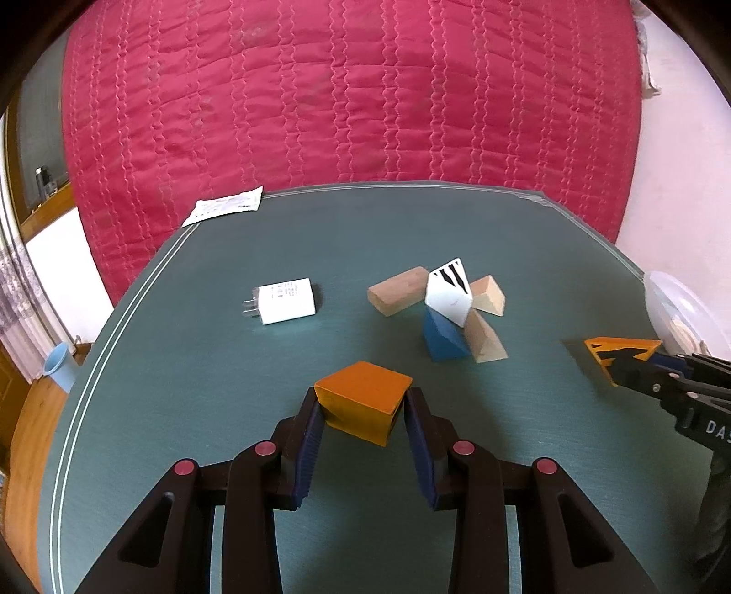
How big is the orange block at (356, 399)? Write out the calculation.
Real span ≈ 3.1 cm
Opposite edges: (344, 431), (371, 363)
Span in the image = √((371 - 344)² + (431 - 363)²) = 73 px
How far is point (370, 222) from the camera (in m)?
0.364
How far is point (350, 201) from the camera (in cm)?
42.6
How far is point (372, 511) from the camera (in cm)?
11.9
